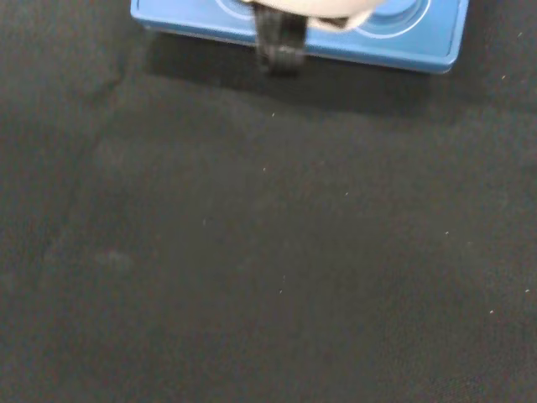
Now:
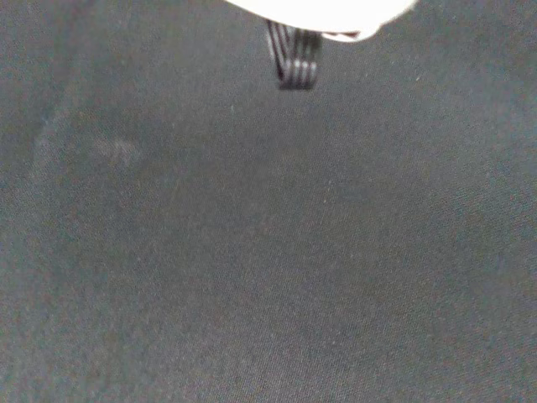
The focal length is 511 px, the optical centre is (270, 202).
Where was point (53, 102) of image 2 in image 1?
[59, 224]
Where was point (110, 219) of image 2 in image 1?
[104, 317]
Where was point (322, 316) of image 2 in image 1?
[282, 390]
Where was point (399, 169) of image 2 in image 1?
[338, 264]
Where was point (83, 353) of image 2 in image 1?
out of view
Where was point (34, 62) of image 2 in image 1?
[45, 193]
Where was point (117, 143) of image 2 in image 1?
[112, 255]
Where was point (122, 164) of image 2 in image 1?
[115, 271]
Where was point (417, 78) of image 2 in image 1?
[346, 194]
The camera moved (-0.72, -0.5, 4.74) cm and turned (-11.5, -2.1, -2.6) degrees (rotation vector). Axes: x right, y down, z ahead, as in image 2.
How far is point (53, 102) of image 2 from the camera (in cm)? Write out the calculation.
Same point in image 1: (59, 224)
Lens distortion: small
Without the rotation = (59, 224) rotated by (11.5, 2.1, 2.6) degrees = (80, 112)
Parallax in x = 80 − 53 = 27 px
Pixels from centre = 80 − 270 = -190 px
Depth = (focal length × move right − pixels from centre × move ahead) ÷ parallax = (511 × (-0.72) − (-190) × 4.74) ÷ 27 = (-367.92 − (-900.6)) ÷ 27 = 532.68 ÷ 27 = 19.7 cm
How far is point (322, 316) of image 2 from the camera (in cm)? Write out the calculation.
Same point in image 1: (282, 390)
Lens distortion: small
Without the rotation = (282, 390) rotated by (11.5, 2.1, 2.6) degrees = (294, 281)
Parallax in y = 281 − 316 = -35 px
Pixels from centre = 281 − 202 = 79 px
Depth = (focal length × move down − pixels from centre × move ahead) ÷ parallax = (511 × (-0.5) − 79 × 4.74) ÷ (-35) = (-255.5 − 374.46) ÷ (-35) = -629.96 ÷ (-35) = 18.0 cm
